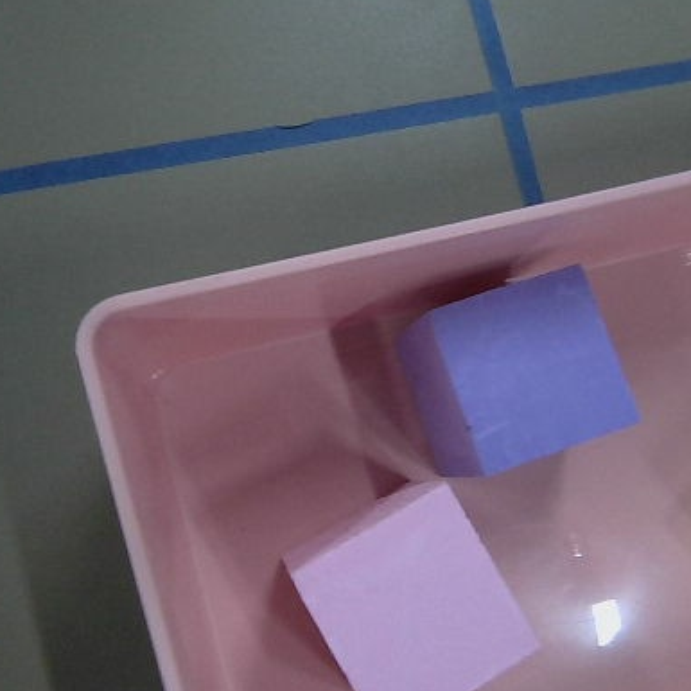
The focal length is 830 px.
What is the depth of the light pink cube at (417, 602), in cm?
27.8
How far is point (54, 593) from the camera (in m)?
0.321
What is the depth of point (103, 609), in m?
0.322
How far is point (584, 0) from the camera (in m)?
0.384
